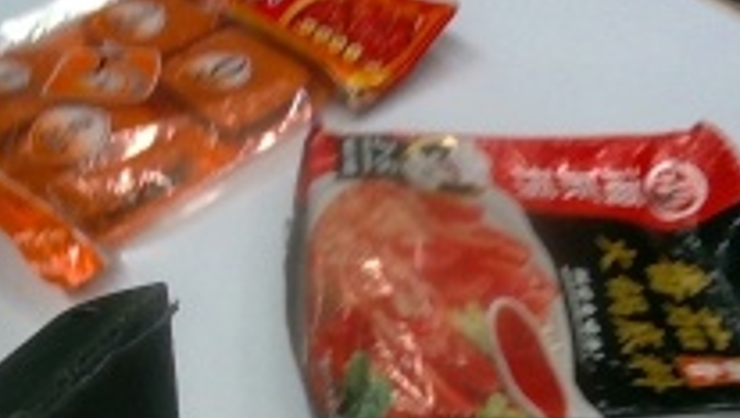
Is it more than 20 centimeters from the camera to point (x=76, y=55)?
Yes
